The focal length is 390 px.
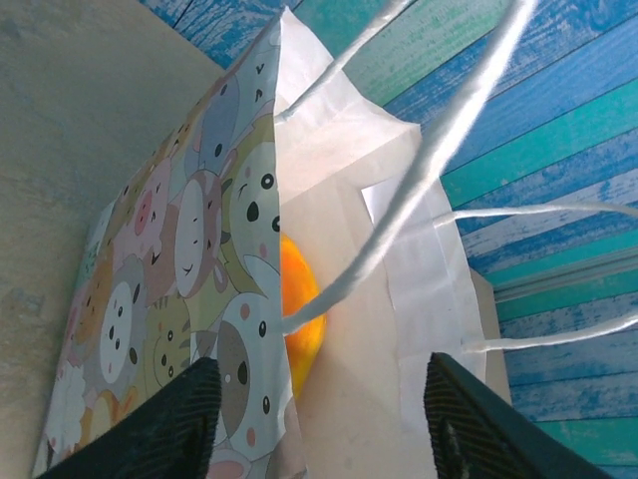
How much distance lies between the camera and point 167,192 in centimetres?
19.3

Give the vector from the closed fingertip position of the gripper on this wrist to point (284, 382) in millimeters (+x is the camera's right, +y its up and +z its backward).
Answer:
(-10, -5, -8)

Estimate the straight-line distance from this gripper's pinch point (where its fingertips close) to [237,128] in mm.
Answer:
100

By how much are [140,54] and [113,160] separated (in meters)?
0.15

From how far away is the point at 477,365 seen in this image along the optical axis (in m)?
0.20

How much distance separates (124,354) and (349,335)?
0.436 ft

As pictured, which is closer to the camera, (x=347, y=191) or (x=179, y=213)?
(x=179, y=213)

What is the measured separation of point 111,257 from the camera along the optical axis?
0.24m

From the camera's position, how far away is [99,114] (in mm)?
379

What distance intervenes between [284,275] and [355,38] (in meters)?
0.38

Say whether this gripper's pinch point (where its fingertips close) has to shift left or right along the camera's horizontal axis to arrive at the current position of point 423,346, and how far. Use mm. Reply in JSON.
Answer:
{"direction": "right", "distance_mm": 57}

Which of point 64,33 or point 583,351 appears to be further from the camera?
point 583,351

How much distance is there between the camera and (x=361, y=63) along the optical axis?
0.54 metres

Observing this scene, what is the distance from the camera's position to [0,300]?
0.28m

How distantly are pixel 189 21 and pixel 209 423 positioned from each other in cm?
54.4

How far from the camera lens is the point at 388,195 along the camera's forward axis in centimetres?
24.9

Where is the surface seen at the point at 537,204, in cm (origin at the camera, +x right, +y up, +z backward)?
(42.1, 7.0, -75.0)

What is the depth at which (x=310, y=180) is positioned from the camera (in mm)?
281

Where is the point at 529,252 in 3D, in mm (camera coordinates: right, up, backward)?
(479, -30, -887)

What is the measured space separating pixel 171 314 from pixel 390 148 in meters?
0.16

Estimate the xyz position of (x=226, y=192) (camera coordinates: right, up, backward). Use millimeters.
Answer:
(-35, 18, -145)

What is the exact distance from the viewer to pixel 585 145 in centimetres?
62.7

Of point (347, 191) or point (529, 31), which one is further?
point (529, 31)

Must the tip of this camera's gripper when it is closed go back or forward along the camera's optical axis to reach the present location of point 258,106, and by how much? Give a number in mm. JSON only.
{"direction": "forward", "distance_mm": 48}

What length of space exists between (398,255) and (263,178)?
0.14 metres

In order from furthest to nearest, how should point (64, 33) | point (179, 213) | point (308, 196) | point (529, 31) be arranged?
point (529, 31)
point (64, 33)
point (308, 196)
point (179, 213)

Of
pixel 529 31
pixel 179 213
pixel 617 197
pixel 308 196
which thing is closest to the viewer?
pixel 179 213
